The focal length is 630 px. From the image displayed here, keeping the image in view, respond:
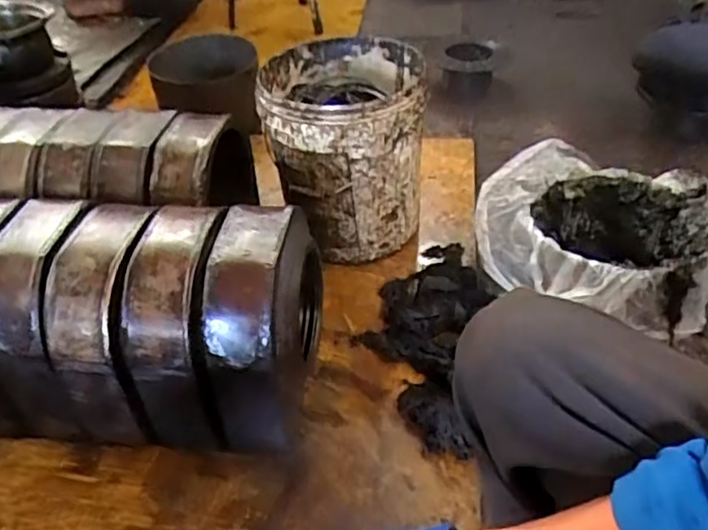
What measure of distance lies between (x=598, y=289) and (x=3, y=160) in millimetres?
1087

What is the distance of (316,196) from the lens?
1.274m

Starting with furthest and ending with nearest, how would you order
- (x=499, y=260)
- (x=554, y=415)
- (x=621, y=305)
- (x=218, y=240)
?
(x=499, y=260) → (x=621, y=305) → (x=218, y=240) → (x=554, y=415)

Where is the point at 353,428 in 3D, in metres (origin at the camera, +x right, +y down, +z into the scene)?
(-0.001, 0.261, 1.015)

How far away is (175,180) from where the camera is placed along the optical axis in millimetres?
1149

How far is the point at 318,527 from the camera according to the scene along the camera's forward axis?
89.4cm

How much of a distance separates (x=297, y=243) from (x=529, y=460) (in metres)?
0.548

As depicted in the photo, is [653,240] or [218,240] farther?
[653,240]

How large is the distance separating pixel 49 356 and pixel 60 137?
1.694 feet

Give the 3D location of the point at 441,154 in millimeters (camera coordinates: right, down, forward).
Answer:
(266, -336, 1931)

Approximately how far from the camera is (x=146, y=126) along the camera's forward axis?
50.59 inches

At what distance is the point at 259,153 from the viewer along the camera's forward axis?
1.977m

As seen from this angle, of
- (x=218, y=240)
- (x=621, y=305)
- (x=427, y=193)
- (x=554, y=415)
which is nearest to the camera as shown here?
(x=554, y=415)

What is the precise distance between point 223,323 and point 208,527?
29.8 centimetres

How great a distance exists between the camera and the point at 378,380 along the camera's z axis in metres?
1.085

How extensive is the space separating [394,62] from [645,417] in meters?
1.486

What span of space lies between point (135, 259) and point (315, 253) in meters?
0.283

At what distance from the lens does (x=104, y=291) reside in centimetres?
86.1

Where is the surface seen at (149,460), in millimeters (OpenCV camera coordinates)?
(-315, 300, 975)

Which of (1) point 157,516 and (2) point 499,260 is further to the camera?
(2) point 499,260

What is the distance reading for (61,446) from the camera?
39.84 inches

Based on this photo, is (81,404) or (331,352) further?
(331,352)

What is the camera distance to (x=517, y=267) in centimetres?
110.3
